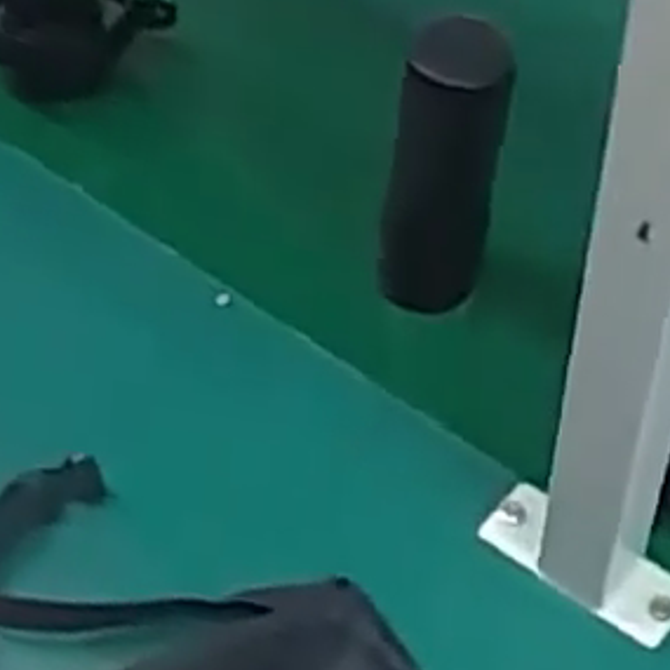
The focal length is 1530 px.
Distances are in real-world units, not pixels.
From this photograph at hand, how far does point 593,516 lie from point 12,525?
275 mm

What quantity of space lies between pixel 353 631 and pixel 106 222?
12.49 inches

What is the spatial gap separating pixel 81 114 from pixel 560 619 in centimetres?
46.3

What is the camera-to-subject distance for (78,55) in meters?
0.95

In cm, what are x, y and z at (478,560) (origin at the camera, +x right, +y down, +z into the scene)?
(6.9, 10.9, 74.2)

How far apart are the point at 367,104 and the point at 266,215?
3.76 inches

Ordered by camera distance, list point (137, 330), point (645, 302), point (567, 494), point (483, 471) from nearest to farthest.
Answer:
1. point (645, 302)
2. point (567, 494)
3. point (483, 471)
4. point (137, 330)

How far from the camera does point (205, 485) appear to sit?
0.79 metres

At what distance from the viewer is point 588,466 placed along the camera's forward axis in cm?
66.7

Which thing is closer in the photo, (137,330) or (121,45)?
(137,330)

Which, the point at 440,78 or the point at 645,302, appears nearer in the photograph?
the point at 645,302

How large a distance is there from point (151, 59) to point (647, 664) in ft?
1.68

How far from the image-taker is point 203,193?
97.9cm

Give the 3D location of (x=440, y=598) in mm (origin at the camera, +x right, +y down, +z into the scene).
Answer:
(50, 125, 730)

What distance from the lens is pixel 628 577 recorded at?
0.73m

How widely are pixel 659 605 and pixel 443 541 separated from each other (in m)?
0.11

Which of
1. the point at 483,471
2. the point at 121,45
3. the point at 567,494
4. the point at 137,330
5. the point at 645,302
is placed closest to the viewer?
the point at 645,302

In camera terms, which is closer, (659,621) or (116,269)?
(659,621)

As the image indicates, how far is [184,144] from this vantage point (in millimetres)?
988

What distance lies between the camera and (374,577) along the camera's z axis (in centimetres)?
74.3

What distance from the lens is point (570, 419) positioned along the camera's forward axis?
25.85 inches

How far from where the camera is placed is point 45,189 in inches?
36.28

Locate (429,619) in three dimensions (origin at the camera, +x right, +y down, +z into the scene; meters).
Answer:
(0.044, 0.134, 0.723)
